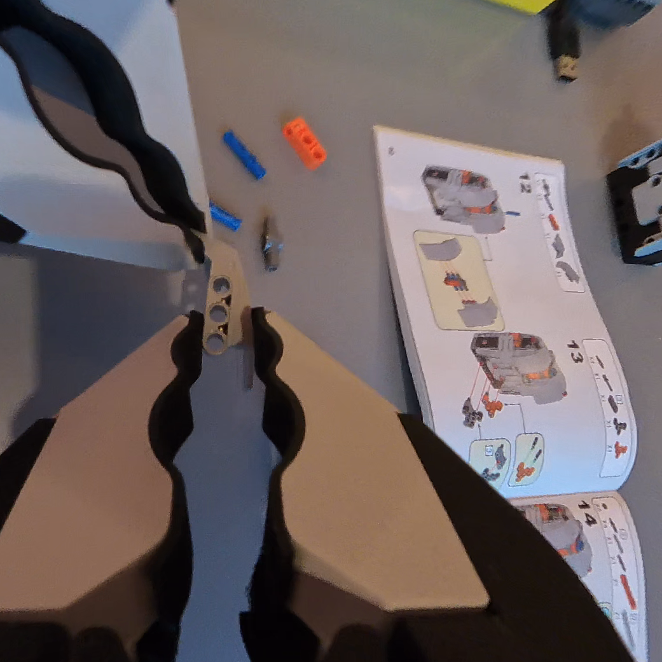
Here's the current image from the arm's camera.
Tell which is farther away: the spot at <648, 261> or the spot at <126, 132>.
spot at <648, 261>
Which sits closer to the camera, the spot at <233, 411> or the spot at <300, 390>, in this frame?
spot at <300, 390>
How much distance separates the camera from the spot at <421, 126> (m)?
0.286
